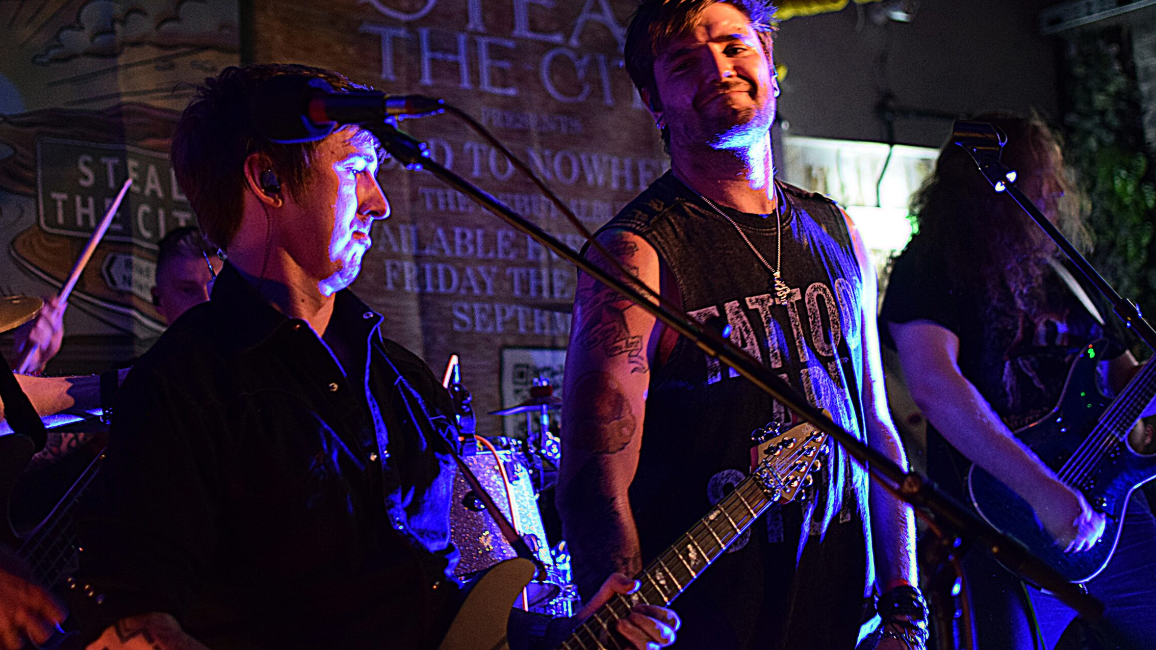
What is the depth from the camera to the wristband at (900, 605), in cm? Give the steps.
Edges: (876, 605), (927, 606)
Physical size across the line of sight ~ 7.2 cm
Size in pixels = sqrt((927 - 876)**2 + (606 - 605)**2) = 51 px
Focal length ~ 1880 px
Depth = focal length * physical size / size in pixels = 1880 * 7.2 / 51 = 265.4 cm
